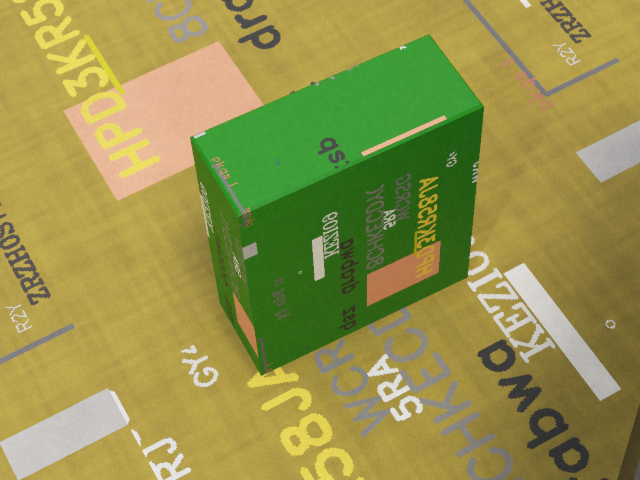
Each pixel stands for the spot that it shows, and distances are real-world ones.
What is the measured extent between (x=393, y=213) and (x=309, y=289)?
0.112 ft

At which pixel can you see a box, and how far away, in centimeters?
(341,200), 39.7 centimeters

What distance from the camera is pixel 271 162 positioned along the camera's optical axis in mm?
387

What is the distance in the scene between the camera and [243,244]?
39.0 centimetres

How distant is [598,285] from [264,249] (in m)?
0.127

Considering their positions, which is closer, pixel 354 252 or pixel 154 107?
pixel 354 252

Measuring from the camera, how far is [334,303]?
17.34 inches

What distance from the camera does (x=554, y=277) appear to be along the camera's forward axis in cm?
47.0

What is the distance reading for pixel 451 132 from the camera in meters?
0.398

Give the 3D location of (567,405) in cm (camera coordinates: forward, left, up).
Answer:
(44.5, -7.6, -5.1)

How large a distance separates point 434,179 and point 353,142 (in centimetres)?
3.4

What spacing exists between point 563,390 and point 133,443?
0.435 feet

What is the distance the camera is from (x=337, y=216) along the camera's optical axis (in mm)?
403

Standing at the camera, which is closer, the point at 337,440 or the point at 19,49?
the point at 337,440

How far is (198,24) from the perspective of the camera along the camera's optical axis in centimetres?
53.4

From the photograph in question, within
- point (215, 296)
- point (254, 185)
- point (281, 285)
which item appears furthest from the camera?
point (215, 296)

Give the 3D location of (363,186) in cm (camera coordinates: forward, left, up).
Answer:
(39.7, -1.2, 1.5)

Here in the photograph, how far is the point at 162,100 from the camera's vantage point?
0.516 meters
